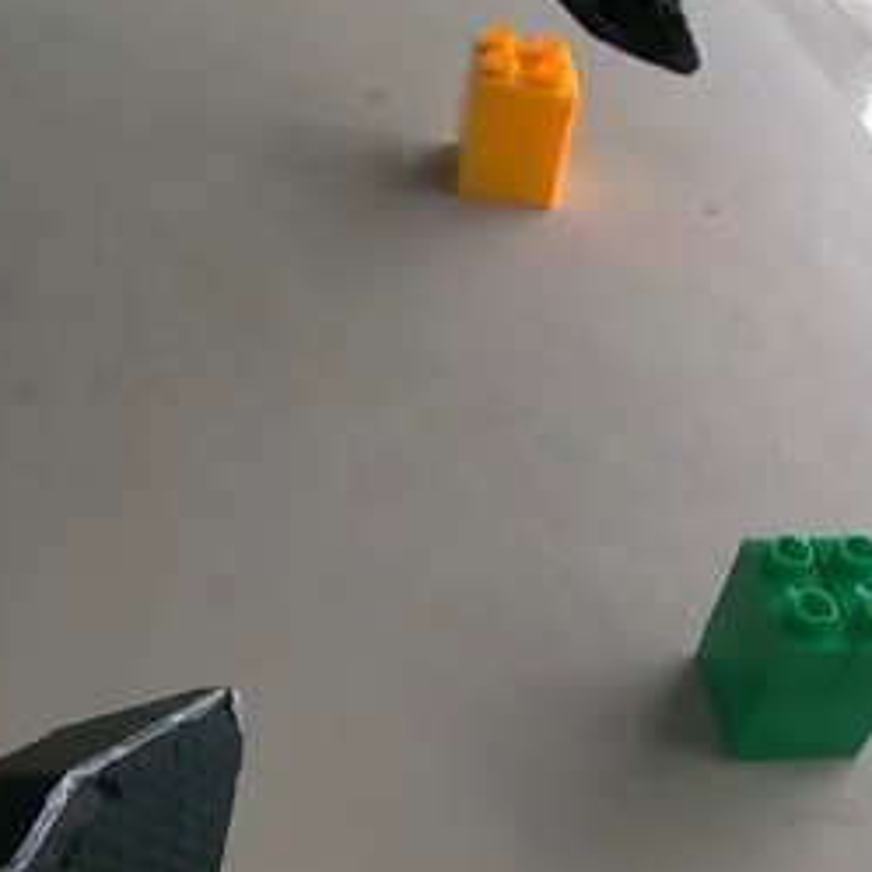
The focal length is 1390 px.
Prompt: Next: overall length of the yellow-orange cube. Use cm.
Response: about 4.5 cm

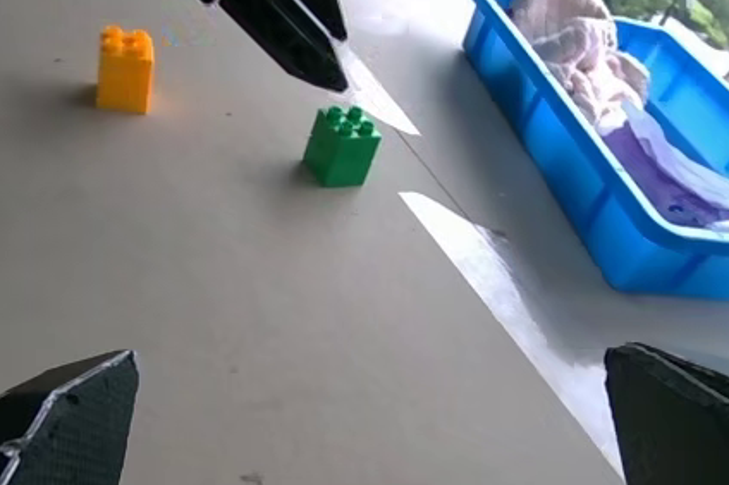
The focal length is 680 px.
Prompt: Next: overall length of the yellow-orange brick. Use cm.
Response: about 4.6 cm

